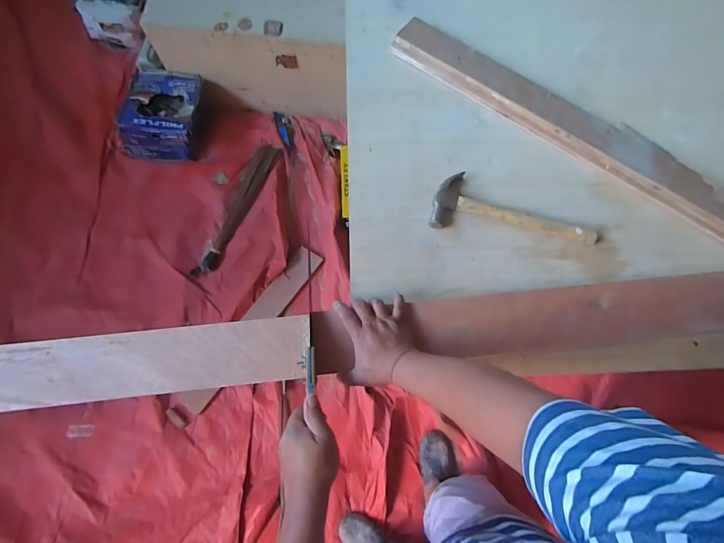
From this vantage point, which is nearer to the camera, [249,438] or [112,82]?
[249,438]

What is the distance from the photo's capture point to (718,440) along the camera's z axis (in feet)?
4.271

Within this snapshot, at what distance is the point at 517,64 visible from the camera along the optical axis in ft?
2.826

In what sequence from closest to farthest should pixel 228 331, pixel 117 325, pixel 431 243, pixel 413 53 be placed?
pixel 228 331, pixel 431 243, pixel 413 53, pixel 117 325

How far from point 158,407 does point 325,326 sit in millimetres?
1006

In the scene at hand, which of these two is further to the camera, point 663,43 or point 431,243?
point 663,43

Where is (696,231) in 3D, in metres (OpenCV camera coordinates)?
(0.659, -0.079, 0.711)

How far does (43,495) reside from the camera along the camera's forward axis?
4.065ft

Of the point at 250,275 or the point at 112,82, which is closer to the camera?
the point at 250,275

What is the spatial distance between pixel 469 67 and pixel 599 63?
35.1 cm

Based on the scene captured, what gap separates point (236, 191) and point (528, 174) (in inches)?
47.37

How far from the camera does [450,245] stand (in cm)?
71.0

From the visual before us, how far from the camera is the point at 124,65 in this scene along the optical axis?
1771 mm

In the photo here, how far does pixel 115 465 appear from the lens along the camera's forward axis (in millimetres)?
1296

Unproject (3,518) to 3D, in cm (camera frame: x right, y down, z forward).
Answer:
(-109.6, 75.4, 122.8)

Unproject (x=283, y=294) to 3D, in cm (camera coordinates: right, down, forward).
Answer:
(-29.5, 8.6, 145.8)

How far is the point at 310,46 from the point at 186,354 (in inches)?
49.19

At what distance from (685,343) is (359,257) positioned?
606 millimetres

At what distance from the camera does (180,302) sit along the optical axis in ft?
4.710

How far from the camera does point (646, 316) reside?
0.652m

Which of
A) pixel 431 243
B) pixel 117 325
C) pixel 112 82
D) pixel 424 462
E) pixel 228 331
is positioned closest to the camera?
pixel 228 331

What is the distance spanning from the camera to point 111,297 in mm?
1449

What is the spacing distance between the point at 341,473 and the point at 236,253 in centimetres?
88.6
